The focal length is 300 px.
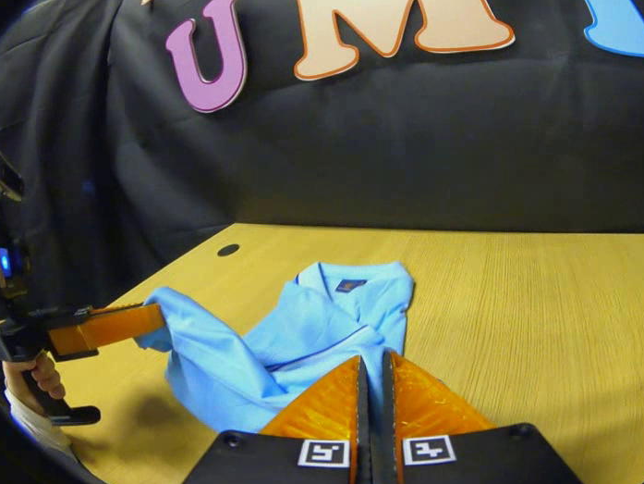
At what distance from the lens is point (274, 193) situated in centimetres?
64.2

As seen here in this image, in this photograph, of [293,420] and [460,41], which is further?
[460,41]

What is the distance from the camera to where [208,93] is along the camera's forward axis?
551 millimetres

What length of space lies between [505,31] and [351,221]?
49.0 centimetres

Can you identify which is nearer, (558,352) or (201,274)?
(558,352)

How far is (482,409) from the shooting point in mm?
198

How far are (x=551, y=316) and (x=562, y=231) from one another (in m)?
0.23

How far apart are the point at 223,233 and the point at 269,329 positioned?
18.28 inches

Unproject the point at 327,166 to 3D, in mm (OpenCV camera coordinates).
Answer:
(7, -161, 541)

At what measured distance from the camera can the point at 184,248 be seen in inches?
35.36

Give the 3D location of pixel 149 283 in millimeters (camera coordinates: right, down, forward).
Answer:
(-420, 115, 619)

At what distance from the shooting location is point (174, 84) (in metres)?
0.58

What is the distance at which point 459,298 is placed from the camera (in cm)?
34.3

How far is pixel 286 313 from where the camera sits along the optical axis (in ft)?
1.29

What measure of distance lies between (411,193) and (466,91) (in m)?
0.22

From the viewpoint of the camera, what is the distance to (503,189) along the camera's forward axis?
0.41m
